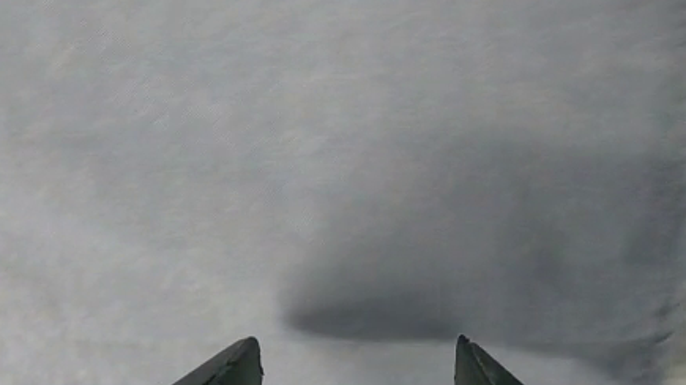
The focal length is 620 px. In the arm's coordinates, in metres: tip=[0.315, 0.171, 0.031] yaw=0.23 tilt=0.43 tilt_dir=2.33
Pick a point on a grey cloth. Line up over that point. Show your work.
Grey cloth: at (349, 133)
Where the gripper would land: (374, 313)
Offset right in the image: about -0.005 m
Offset up in the image: about 0.048 m
Image right, in the arm's axes = (cos(yaw), sin(yaw)) = (cos(0.23), sin(0.23)) = (0.974, 0.228)
Image up, in the arm's axes = (-sin(yaw), cos(yaw)) = (-0.228, 0.974)
Move = offset right * image right + offset up * image up = -0.005 * (0.974, 0.228) + 0.048 * (-0.228, 0.974) = (-0.016, 0.046) m
New position = tip + move = (0.315, 0.171) + (-0.016, 0.046) = (0.299, 0.217) m
Distance to move = sqrt((-0.016)^2 + 0.046^2) = 0.049 m
Already lined up (within 0.02 m)? 0.049 >= 0.02, so no
